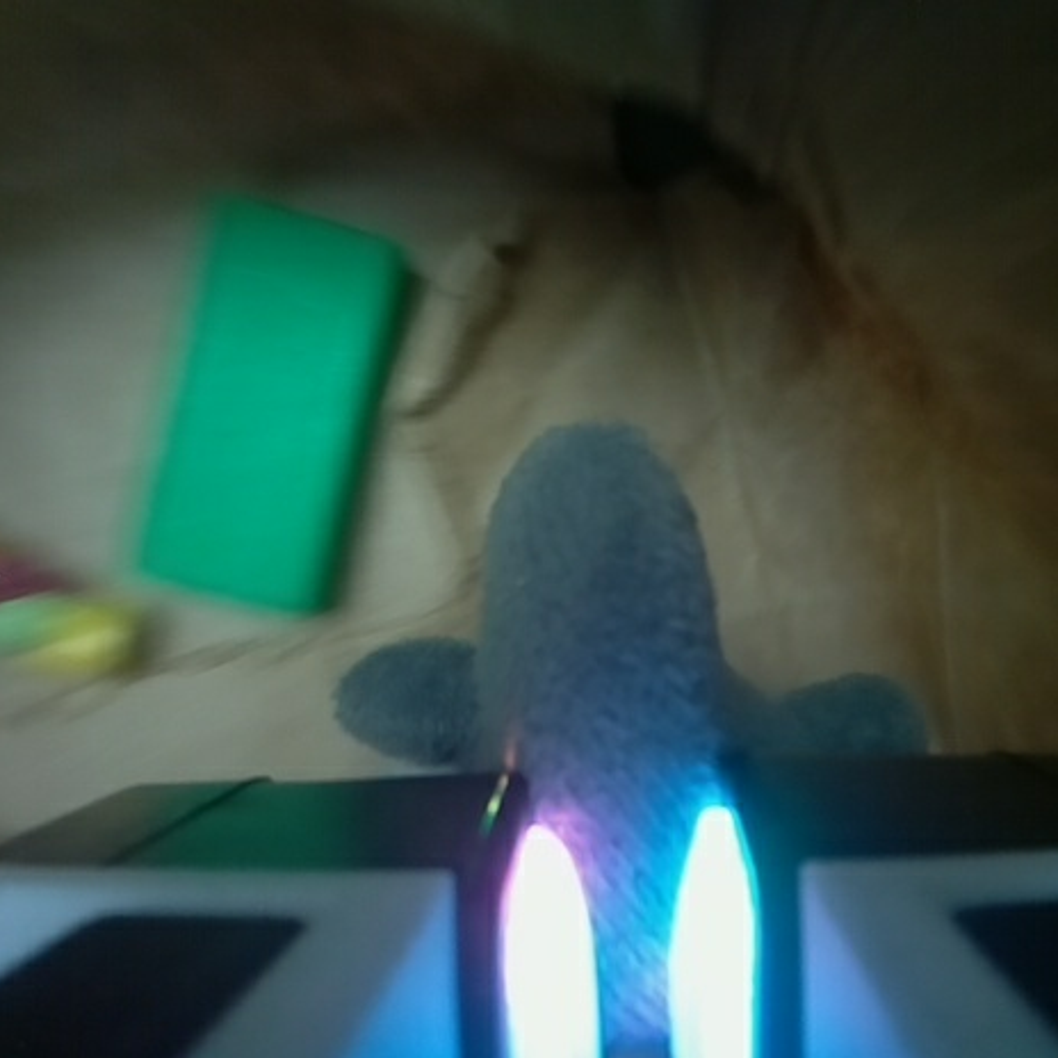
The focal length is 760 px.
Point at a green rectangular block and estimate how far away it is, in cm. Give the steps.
Pixel: (302, 295)
Edges: (230, 599), (318, 219)
Size in the image = √((318 − 230)² + (599 − 219)²) = 390 px
Actual size ≈ 6.0 cm
Depth = focal length × actual size / size in the image = 760 × 6.0 / 390 = 11.7 cm
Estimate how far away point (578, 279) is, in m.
0.125
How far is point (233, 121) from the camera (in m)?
0.117
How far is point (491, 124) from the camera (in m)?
0.123
